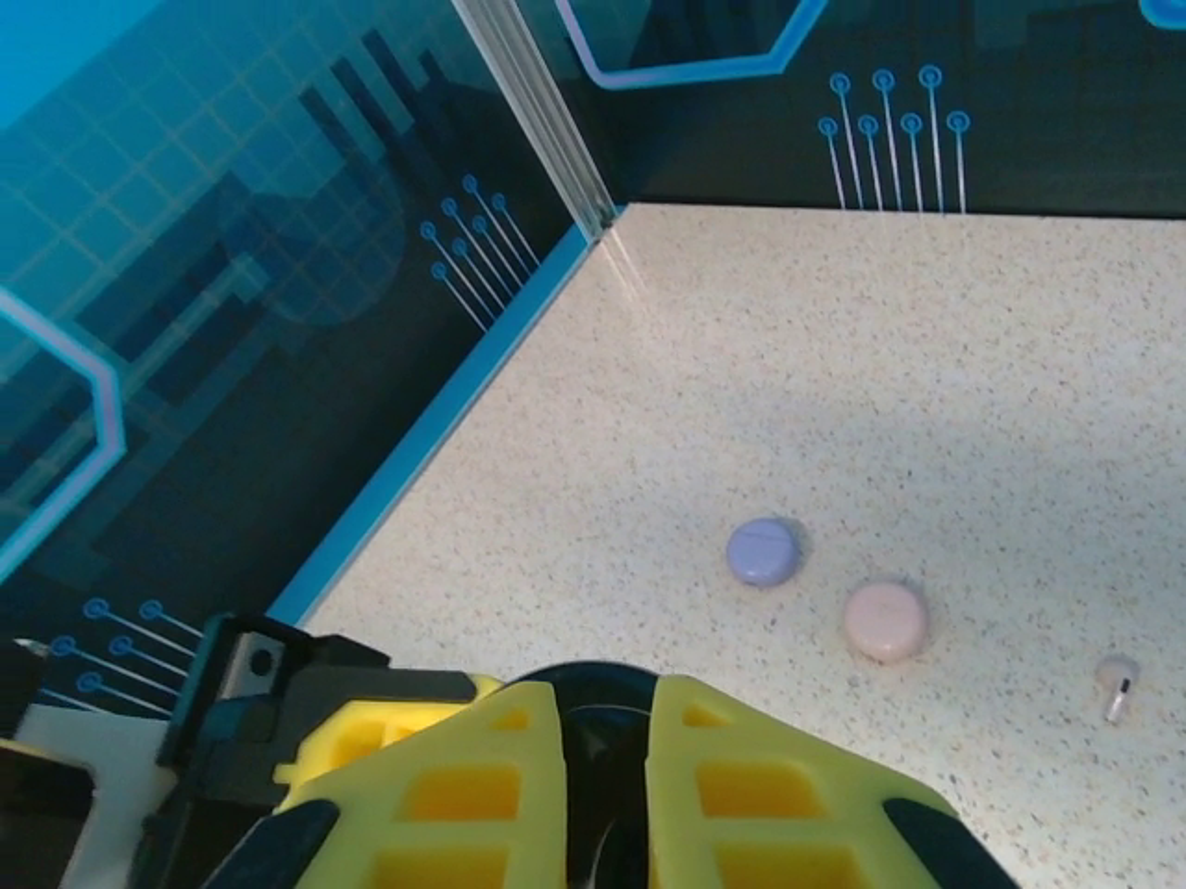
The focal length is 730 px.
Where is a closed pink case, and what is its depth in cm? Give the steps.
Position in the image: (888, 621)
Endpoints: (844, 623), (927, 623)
Size in the image = 927 - 844 = 83 px
True size: about 4.7 cm
Depth = focal length * true size / size in the image = 730 * 4.7 / 83 = 41.3 cm
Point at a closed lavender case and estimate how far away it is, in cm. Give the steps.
Position in the image: (760, 549)
Endpoints: (727, 552), (801, 552)
Size in the image = 801 - 727 = 74 px
True size: about 5.0 cm
Depth = focal length * true size / size in the image = 730 * 5.0 / 74 = 49.3 cm
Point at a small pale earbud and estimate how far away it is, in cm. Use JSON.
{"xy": [1116, 688], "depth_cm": 37.3}
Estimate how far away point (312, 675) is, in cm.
14.7
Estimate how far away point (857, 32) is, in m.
0.563
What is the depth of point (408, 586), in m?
0.647
